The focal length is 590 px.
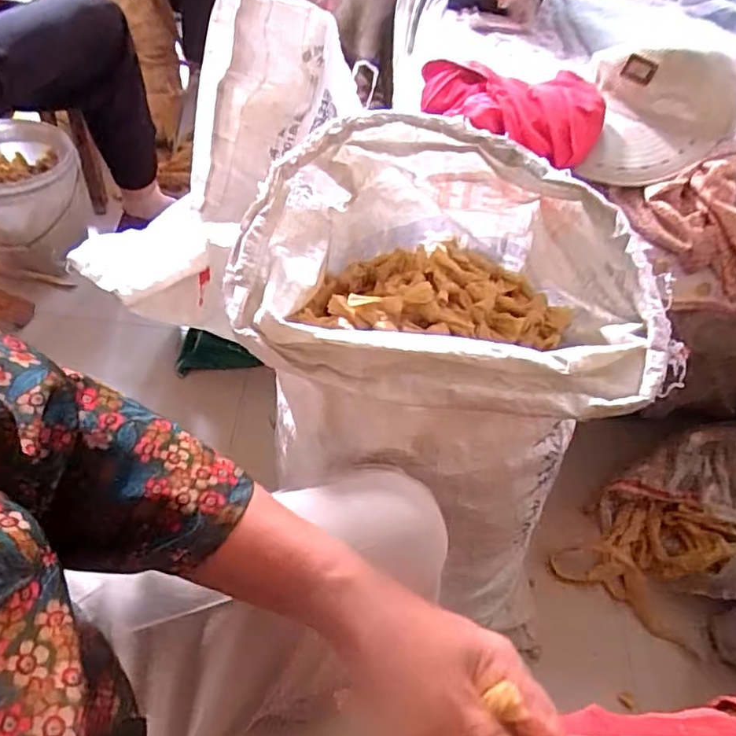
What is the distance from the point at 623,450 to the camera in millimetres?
1176

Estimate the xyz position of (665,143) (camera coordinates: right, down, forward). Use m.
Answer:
(0.390, -0.295, 0.816)

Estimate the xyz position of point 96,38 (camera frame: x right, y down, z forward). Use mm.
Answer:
(-456, -552, 978)

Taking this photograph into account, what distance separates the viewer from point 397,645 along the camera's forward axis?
29.0 centimetres

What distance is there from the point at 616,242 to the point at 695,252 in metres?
0.283

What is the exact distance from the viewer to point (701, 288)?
2.508ft

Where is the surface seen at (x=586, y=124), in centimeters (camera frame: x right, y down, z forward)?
(28.2, -31.5, 79.7)

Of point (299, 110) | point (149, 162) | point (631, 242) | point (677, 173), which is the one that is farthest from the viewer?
point (149, 162)

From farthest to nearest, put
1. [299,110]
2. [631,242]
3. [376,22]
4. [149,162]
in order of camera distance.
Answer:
1. [376,22]
2. [149,162]
3. [299,110]
4. [631,242]

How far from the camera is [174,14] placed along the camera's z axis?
167.7 centimetres

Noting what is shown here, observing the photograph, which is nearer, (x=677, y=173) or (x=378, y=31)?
(x=677, y=173)

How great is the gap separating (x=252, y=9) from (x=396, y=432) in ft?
1.588

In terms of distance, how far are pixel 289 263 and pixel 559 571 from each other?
644 mm

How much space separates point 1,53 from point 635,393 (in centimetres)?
88.3

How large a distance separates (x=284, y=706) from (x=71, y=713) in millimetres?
573

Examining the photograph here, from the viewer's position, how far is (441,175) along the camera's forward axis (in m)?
0.595

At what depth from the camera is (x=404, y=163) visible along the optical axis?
23.04 inches

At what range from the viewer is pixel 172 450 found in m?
0.319

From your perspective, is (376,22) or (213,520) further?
(376,22)

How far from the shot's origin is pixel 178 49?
171.3cm

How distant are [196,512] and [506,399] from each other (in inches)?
10.15

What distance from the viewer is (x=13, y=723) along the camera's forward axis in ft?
0.650

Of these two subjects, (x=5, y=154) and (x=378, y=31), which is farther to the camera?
(x=378, y=31)
